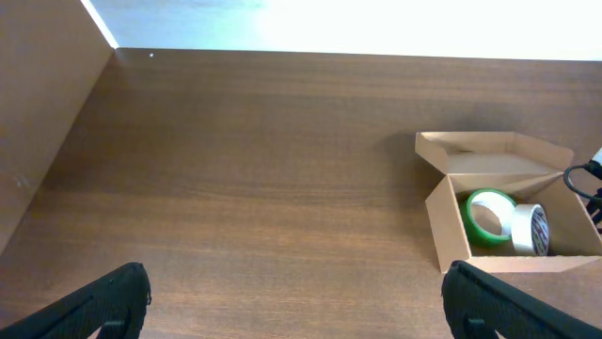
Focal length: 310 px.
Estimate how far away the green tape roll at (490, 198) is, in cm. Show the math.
Physical size ≈ 9.6 cm
Edges: (482, 246), (490, 190)
Size in pixels = sqrt((490 - 482)^2 + (246 - 190)^2) = 57 px
Depth = focal length * physical size / size in pixels = 310 * 9.6 / 57 = 52.2 cm
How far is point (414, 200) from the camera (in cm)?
57.1
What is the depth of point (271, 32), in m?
0.744
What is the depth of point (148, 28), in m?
0.754
